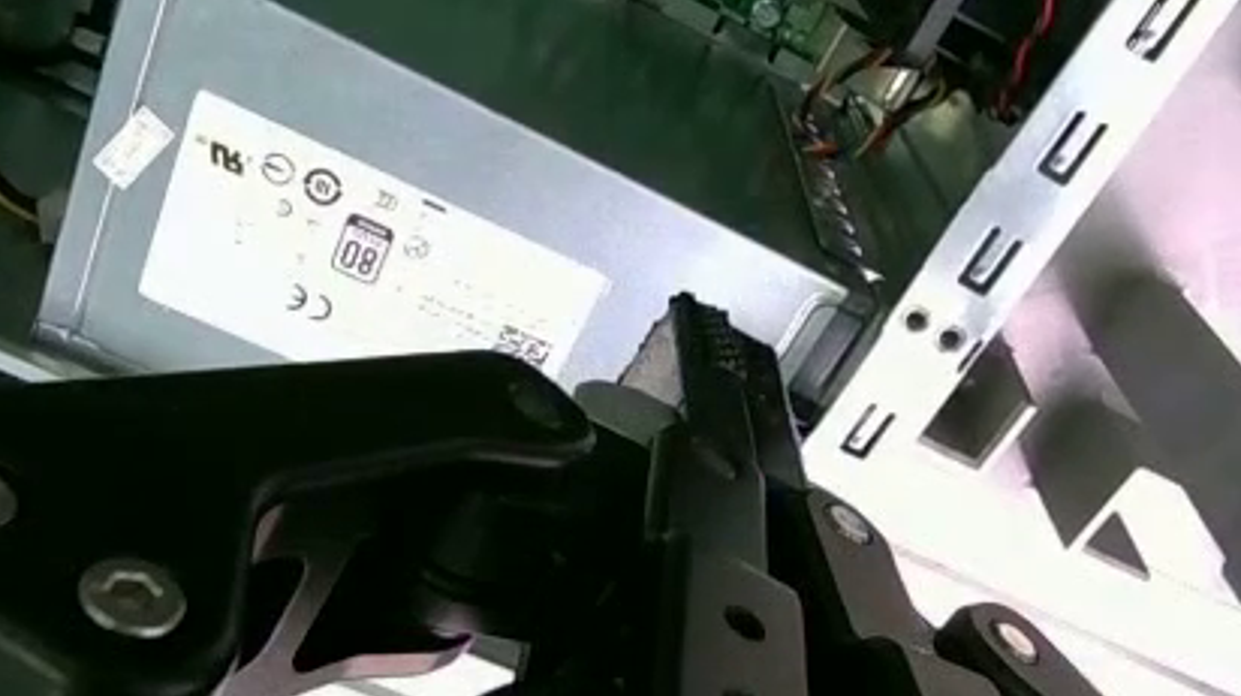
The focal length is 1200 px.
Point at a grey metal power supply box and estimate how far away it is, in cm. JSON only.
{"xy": [390, 131], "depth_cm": 20.5}
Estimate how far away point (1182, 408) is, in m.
0.331
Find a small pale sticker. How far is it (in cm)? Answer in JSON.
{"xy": [296, 248], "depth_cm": 21.7}
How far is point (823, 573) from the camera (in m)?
0.112
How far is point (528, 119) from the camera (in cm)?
20.7
